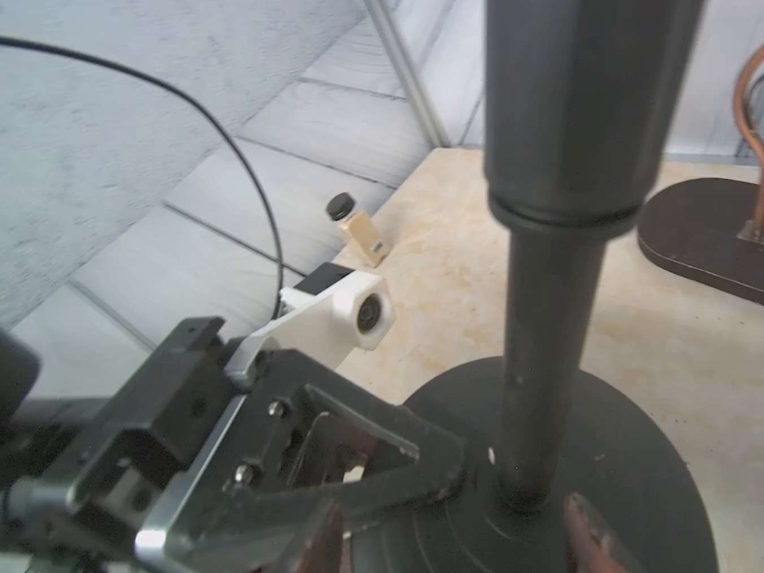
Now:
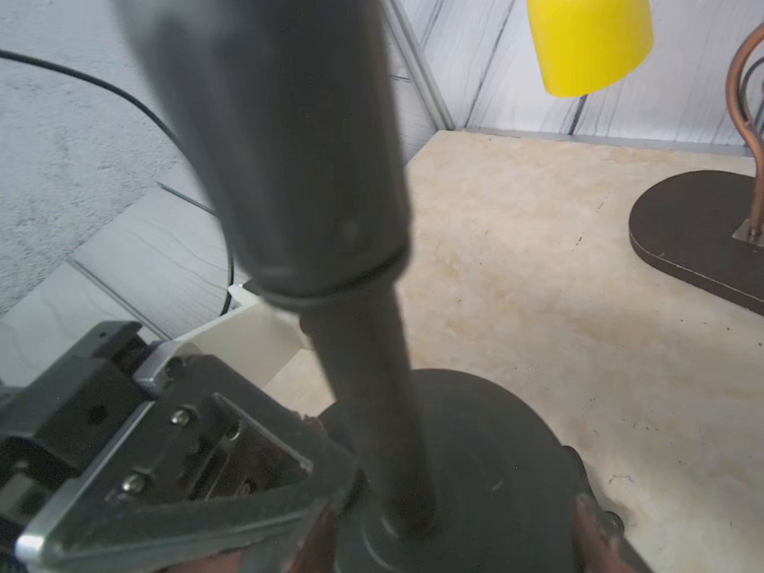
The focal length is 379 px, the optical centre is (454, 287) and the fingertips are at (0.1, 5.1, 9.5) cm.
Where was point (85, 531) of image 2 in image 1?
[210, 521]
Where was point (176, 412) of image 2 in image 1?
[272, 404]
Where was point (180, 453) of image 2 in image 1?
[280, 444]
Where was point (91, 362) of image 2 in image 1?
[190, 355]
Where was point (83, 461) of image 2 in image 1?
[189, 455]
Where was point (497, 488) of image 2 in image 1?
[599, 459]
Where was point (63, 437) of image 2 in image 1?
[173, 429]
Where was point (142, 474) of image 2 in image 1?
[251, 465]
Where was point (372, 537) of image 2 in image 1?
[490, 513]
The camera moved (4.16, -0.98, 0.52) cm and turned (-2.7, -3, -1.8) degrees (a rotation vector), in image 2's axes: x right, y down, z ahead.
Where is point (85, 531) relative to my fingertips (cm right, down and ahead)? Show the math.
Match in image 1: (210, 521)
Lens distortion: small
Corrected for the turn = (210, 521) rotated by (2.7, 3, 1.8) degrees = (237, 483)
Parallax in x = 237 - 85 = 152 px
Pixels from centre = 237 - 454 = -217 px
Depth = (focal length * move right - pixels from centre * move ahead) / parallax = (379 * 4.16 - (-217) * 0.52) / 152 = (1576.64 - (-112.84)) / 152 = 1689.48 / 152 = 11.1 cm
Right of the camera ~ -10.8 cm
Down from the camera ~ 6.6 cm
From the fingertips = (right, down, depth) - fingertips = (-10.8, 6.6, 11.1) - (0.1, 5.1, 9.5) = (-10.9, 1.5, 1.6) cm
Between the fingers? no
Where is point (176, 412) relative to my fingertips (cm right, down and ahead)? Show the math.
Match in image 1: (272, 404)
Lens distortion: small
Corrected for the turn = (272, 404) rotated by (2.7, 3, 1.8) degrees = (295, 377)
Parallax in x = 295 - 176 = 119 px
Pixels from centre = 295 - 454 = -159 px
Depth = (focal length * move right - pixels from centre * move ahead) / parallax = (379 * 4.16 - (-159) * 0.52) / 119 = (1576.64 - (-82.68)) / 119 = 1659.32 / 119 = 13.9 cm
Right of the camera ~ -10.2 cm
Down from the camera ~ 4.2 cm
From the fingertips = (right, down, depth) - fingertips = (-10.2, 4.2, 13.9) - (0.1, 5.1, 9.5) = (-10.3, -0.9, 4.4) cm
Between the fingers? no
